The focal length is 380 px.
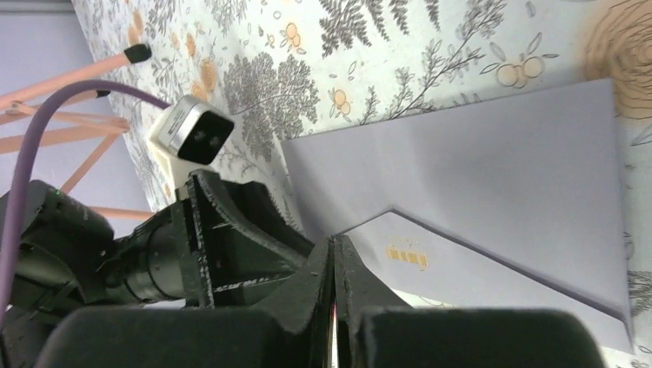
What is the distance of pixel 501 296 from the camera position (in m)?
0.188

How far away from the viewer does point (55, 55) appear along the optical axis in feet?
2.320

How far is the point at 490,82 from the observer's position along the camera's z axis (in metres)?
0.163

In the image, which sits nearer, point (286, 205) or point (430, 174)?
point (430, 174)

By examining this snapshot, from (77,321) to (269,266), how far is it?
0.205m

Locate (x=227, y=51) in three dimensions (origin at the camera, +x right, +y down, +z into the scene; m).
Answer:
(-0.084, -0.112, 0.325)

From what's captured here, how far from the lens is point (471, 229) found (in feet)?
0.624

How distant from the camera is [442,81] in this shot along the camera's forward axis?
7.11 inches

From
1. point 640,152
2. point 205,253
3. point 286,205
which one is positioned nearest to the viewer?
point 640,152

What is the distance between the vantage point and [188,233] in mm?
240

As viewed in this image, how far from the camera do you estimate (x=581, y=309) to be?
15.9 cm

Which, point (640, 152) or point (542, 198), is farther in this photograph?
point (542, 198)

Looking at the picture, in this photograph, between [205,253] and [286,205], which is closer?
[205,253]

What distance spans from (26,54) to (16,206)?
0.634 m

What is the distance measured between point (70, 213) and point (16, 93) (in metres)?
0.276

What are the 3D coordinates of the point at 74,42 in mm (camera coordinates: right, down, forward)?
(-474, -268, 726)

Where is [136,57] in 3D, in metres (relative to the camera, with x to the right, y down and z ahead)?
(-0.223, -0.149, 0.453)

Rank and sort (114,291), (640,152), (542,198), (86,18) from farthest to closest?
(86,18) > (114,291) > (542,198) > (640,152)

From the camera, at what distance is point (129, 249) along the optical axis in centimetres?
27.0

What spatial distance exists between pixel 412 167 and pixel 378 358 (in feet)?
0.604

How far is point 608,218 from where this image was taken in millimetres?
142

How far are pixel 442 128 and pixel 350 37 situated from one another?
0.254ft

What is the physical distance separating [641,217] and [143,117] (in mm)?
586
